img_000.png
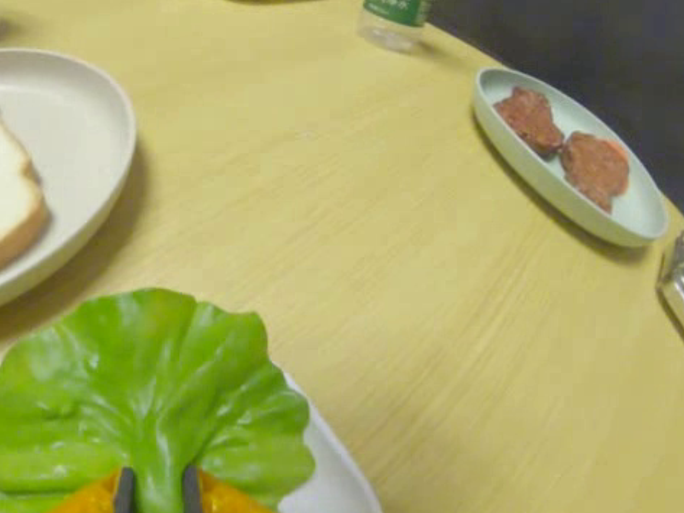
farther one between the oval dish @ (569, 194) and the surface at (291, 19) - the surface at (291, 19)
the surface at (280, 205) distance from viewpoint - 25 cm
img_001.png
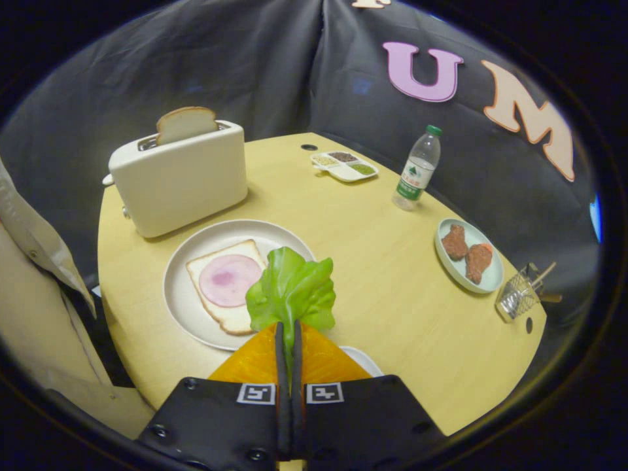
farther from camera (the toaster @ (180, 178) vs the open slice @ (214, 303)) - the toaster
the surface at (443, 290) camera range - 31 cm
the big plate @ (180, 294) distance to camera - 23 cm
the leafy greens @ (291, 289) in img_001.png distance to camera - 14 cm
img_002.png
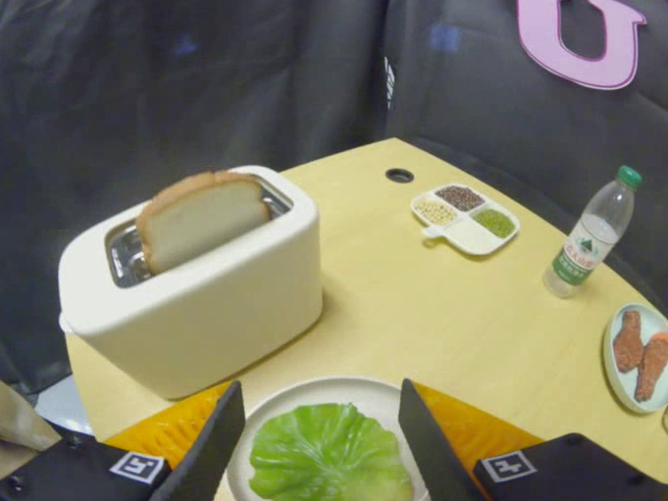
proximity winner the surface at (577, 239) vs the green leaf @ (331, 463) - the green leaf @ (331, 463)
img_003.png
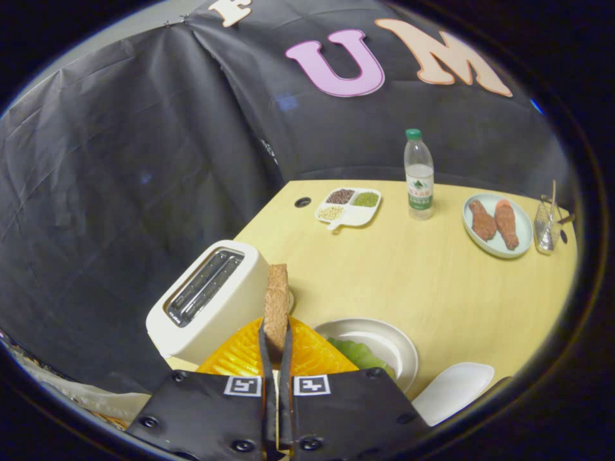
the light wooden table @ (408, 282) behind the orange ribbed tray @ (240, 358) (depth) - 26 cm
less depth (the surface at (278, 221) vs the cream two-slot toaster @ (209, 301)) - the cream two-slot toaster @ (209, 301)
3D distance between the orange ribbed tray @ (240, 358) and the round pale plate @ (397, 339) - 27 cm
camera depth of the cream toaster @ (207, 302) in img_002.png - 21 cm
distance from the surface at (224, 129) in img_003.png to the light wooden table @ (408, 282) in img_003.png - 82 cm
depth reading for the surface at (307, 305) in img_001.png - 15 cm
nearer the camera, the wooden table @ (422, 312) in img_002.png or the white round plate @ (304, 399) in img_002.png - the white round plate
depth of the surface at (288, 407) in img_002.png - 26 cm
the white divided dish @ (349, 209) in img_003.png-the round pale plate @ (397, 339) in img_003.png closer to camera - the round pale plate
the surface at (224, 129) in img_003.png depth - 68 cm
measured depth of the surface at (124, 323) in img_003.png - 52 cm
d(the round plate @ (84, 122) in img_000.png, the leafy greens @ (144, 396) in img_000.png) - 18 cm
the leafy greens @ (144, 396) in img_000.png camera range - 13 cm
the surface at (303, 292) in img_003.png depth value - 40 cm
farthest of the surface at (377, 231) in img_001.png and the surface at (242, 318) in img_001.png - the surface at (377, 231) in img_001.png
